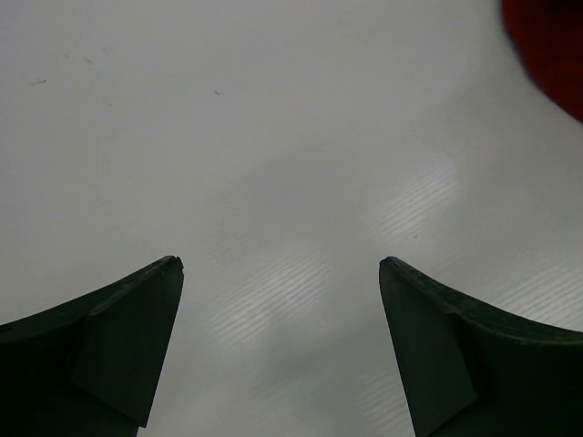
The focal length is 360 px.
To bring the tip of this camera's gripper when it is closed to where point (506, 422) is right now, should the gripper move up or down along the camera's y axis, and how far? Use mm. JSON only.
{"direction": "down", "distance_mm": 21}

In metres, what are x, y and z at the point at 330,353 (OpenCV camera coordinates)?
(0.028, 0.101, 0.275)

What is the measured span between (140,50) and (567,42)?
403mm

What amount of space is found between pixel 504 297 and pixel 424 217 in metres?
0.086

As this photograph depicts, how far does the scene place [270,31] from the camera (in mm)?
354

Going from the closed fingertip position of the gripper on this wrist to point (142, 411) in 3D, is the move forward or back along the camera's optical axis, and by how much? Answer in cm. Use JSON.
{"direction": "back", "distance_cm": 3.8}

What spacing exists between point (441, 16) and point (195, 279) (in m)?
0.337

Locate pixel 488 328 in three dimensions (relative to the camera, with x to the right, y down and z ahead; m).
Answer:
(0.040, 0.021, 0.072)

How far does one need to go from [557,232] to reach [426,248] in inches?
4.11

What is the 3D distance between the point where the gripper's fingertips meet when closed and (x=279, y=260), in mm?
148

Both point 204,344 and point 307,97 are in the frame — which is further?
point 307,97

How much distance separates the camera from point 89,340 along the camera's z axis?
0.083m

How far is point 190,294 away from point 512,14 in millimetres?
391

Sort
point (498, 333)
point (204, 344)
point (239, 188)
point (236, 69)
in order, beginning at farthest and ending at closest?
1. point (236, 69)
2. point (239, 188)
3. point (204, 344)
4. point (498, 333)

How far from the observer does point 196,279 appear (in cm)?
29.8

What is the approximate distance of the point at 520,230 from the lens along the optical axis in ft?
0.936

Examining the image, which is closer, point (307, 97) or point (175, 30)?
point (307, 97)

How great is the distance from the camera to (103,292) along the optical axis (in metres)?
0.102

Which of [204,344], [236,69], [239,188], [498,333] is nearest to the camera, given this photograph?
[498,333]

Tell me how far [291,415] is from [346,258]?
0.127 metres

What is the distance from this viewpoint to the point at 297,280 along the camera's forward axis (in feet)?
0.954

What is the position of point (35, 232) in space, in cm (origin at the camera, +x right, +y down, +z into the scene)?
(-23.5, 0.8, 32.0)

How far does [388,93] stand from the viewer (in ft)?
1.068

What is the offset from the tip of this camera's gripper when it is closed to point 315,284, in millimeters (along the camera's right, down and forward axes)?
(23, 33, 139)

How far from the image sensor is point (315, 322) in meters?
0.281

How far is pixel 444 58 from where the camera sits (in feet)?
1.081

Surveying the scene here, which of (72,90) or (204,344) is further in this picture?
(72,90)
